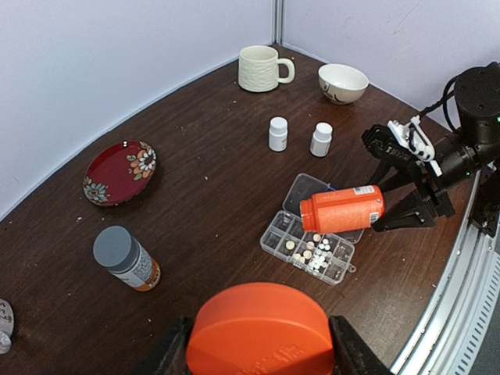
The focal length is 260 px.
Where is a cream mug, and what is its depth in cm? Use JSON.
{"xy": [259, 62], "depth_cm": 53.0}
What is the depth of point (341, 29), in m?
0.643
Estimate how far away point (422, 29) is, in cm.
47.7
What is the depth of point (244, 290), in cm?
8.2
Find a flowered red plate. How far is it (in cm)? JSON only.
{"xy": [122, 171], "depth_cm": 45.7}
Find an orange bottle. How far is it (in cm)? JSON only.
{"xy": [337, 211], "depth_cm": 30.1}
